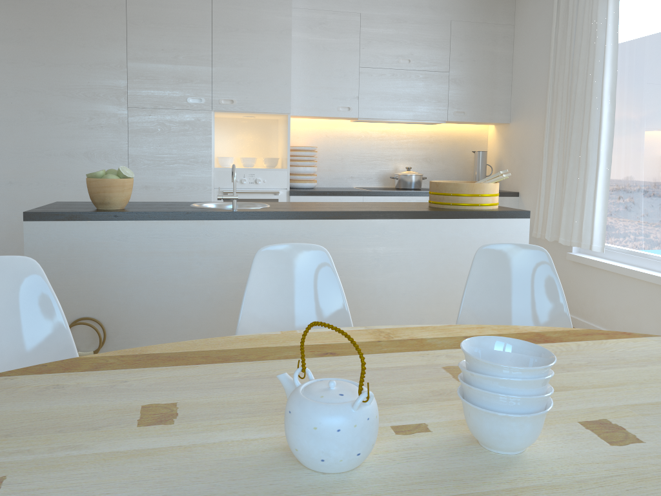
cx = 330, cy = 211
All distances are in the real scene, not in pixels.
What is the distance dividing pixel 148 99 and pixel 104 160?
55cm

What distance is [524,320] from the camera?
6.76 ft

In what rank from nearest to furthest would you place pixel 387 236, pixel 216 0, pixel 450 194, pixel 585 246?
1. pixel 387 236
2. pixel 450 194
3. pixel 585 246
4. pixel 216 0

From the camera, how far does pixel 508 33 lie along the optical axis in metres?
5.00

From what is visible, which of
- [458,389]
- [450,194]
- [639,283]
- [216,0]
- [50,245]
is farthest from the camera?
[216,0]

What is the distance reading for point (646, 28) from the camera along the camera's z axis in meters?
3.66

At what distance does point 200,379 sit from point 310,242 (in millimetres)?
1536

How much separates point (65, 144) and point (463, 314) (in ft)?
10.6

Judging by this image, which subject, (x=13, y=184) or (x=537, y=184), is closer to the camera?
(x=13, y=184)

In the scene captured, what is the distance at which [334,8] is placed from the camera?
15.2 feet

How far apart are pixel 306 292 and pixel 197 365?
2.43ft

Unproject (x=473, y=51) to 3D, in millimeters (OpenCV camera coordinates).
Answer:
(1236, -1388, 4939)

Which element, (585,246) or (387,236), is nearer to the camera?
(387,236)

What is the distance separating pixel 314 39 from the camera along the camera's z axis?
182 inches

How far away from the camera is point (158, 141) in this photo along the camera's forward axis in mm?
4231

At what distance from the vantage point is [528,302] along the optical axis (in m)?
2.07

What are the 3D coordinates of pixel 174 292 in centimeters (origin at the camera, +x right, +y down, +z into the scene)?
(-71, 37, 259)

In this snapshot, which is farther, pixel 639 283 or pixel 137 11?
pixel 137 11

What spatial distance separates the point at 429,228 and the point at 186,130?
2.23 metres

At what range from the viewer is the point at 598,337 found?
5.07 ft

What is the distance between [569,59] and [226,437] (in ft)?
13.2

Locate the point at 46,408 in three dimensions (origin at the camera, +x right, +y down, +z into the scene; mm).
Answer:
(-521, 361, 1049)

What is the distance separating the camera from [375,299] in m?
2.81
